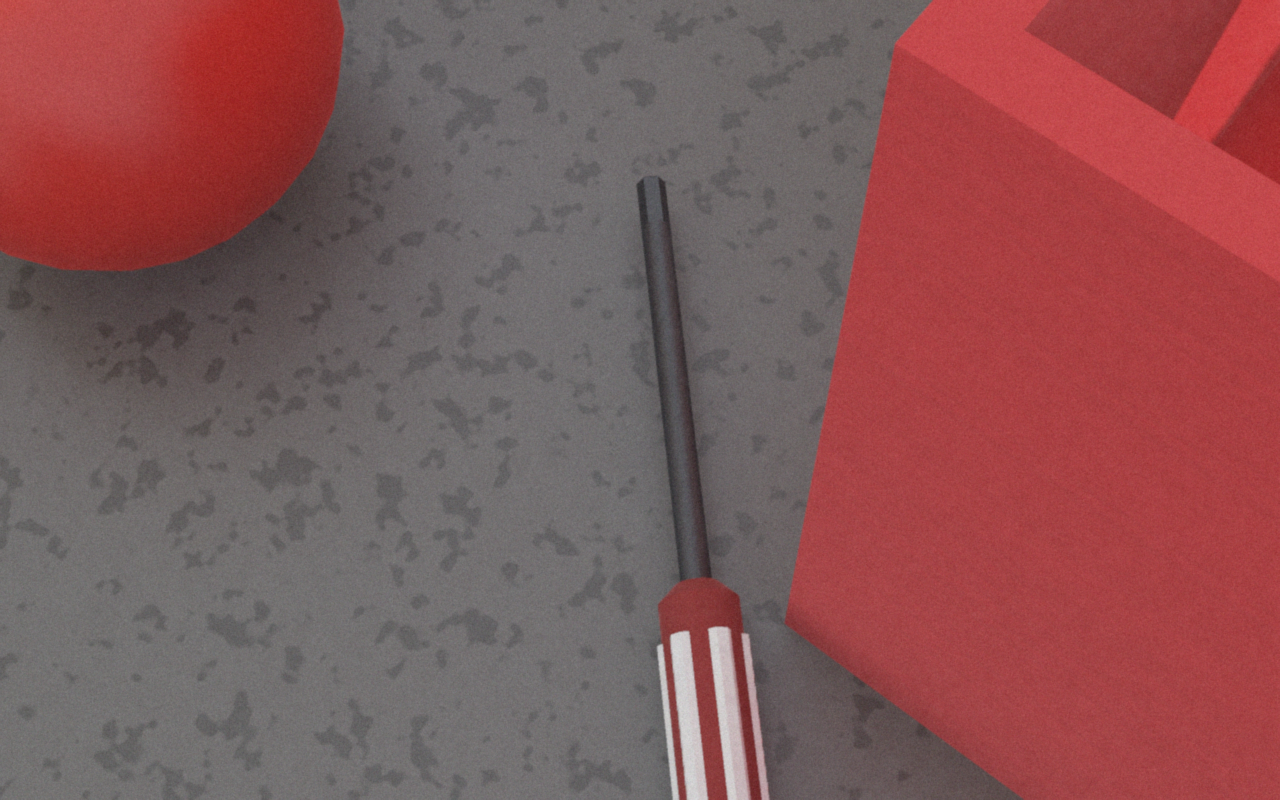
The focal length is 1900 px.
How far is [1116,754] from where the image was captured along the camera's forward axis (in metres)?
0.27

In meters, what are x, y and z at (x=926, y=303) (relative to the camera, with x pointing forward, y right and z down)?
(0.207, 0.031, -0.011)

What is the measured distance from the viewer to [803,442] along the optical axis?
13.47 inches

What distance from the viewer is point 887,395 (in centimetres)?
23.1

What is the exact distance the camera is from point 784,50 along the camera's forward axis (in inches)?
14.87

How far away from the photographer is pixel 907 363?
0.726ft

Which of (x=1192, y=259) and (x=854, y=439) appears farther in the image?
(x=854, y=439)

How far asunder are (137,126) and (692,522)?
11.2cm

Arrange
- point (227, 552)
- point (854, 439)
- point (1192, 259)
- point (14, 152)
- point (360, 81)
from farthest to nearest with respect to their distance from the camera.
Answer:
point (360, 81) > point (227, 552) > point (14, 152) > point (854, 439) > point (1192, 259)

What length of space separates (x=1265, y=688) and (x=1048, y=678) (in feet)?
0.15

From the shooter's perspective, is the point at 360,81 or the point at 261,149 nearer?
the point at 261,149

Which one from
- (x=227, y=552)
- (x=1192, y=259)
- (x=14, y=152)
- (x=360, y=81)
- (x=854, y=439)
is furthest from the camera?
(x=360, y=81)

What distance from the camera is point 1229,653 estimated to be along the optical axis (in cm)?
22.3

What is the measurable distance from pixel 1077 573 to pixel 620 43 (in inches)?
7.13

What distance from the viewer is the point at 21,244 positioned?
0.32 m

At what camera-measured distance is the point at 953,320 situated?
0.21m

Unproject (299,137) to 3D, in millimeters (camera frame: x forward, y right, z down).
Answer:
(327, -59, -45)

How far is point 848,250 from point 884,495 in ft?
0.36

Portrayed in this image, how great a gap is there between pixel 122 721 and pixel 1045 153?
21.0 cm

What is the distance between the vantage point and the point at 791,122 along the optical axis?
0.37 meters

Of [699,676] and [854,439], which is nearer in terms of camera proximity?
[854,439]

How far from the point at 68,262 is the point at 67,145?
0.105ft

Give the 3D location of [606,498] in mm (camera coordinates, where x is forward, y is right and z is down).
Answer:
(338, -6, 18)
